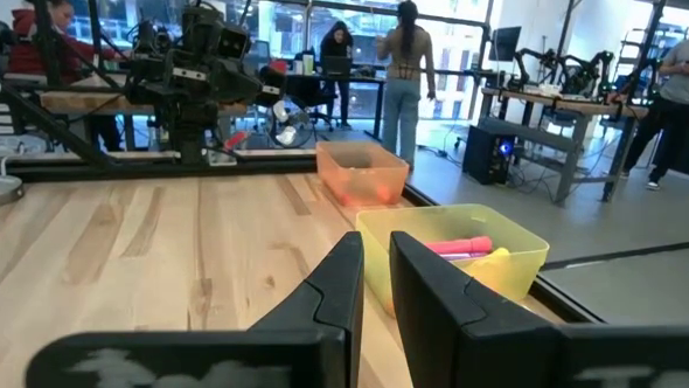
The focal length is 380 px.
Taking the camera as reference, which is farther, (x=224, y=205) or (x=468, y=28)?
(x=468, y=28)

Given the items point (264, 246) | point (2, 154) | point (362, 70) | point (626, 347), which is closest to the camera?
point (626, 347)

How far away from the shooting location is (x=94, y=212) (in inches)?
21.20

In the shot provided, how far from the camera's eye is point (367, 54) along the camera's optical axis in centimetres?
496.5

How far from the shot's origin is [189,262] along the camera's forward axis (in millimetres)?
437

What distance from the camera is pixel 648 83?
3.20 meters

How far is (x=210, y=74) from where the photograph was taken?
1.758 ft

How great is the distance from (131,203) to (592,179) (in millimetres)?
3423

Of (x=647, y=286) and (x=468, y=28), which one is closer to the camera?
(x=647, y=286)

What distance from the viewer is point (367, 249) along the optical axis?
1.349 ft

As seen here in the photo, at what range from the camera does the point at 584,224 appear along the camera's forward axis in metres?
2.75

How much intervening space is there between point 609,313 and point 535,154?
1.84 m

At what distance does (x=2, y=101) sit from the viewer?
56.8cm

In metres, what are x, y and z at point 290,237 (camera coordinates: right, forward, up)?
(-0.073, 0.515, -0.058)

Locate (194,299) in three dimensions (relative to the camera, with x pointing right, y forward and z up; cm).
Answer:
(-14.8, 37.7, -10.4)

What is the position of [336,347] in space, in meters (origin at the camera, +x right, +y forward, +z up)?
(-0.001, 0.045, -0.018)

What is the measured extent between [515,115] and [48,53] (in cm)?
386.1

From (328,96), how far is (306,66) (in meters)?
0.42

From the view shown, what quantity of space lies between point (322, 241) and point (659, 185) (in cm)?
458.3

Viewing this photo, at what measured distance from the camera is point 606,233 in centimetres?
264.5

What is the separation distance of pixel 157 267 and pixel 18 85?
1.57 m

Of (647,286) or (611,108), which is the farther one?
(611,108)

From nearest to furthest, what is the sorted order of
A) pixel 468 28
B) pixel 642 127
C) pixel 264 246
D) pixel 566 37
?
pixel 264 246 → pixel 642 127 → pixel 566 37 → pixel 468 28
